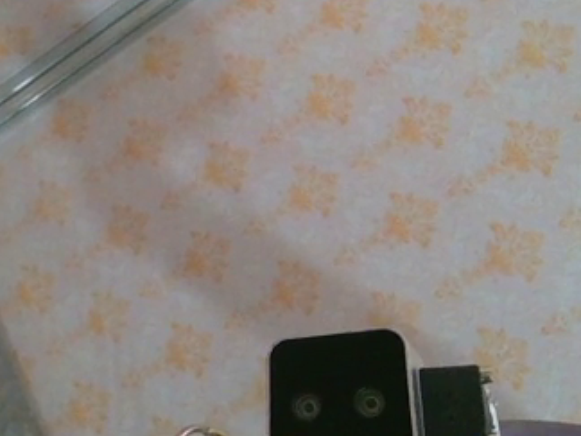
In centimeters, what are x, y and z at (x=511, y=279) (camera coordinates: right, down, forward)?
(19.1, 5.3, 65.0)

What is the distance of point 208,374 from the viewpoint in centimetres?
68.8

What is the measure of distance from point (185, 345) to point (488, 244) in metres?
0.30

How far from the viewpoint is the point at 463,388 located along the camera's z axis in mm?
200

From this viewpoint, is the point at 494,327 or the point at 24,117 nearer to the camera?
the point at 494,327

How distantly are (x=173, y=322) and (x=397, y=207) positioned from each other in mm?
246

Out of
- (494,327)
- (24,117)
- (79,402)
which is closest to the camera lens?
(494,327)

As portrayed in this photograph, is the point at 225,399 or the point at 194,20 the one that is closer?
the point at 225,399

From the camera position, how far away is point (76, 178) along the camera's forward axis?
2.456 feet

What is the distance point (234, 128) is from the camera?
72.2 cm

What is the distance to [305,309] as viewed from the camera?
2.231 ft

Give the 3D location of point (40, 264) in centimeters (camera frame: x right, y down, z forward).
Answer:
(-27.3, 5.1, 74.1)

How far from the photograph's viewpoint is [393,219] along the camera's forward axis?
2.224 ft

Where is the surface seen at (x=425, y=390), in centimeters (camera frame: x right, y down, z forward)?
(3.7, 4.8, 20.2)

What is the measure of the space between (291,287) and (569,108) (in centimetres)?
29.4

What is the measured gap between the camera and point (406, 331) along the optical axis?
66.0 centimetres

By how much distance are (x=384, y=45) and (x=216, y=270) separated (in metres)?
0.27

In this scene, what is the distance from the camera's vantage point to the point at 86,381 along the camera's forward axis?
710 mm

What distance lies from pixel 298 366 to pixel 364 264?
475mm

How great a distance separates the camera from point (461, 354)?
2.128 feet

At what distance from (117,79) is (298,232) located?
0.867ft

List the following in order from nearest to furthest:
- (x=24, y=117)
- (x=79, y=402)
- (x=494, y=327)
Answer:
1. (x=494, y=327)
2. (x=79, y=402)
3. (x=24, y=117)

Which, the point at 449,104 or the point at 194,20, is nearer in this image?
the point at 449,104
